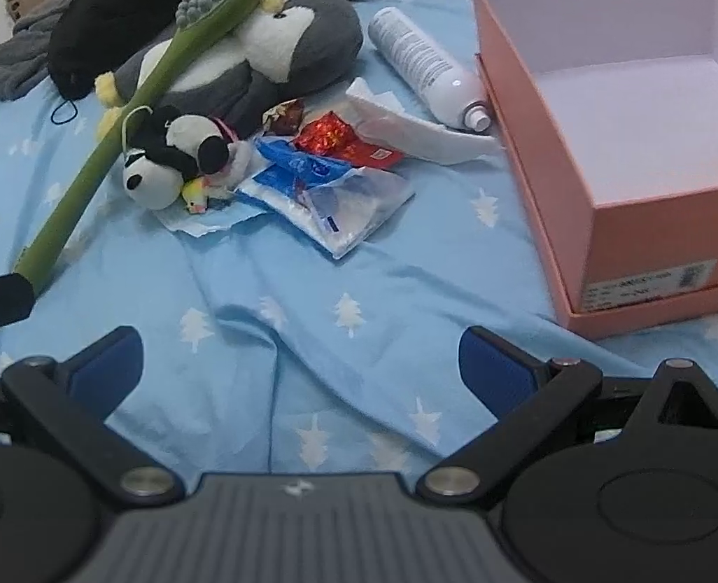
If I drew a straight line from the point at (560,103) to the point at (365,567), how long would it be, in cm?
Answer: Approximately 52.2 cm
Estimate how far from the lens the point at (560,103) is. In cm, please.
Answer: Approximately 47.7 cm
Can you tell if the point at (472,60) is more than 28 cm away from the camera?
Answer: Yes
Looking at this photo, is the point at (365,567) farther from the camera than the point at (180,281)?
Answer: No
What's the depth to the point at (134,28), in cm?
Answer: Approximately 65.8 cm
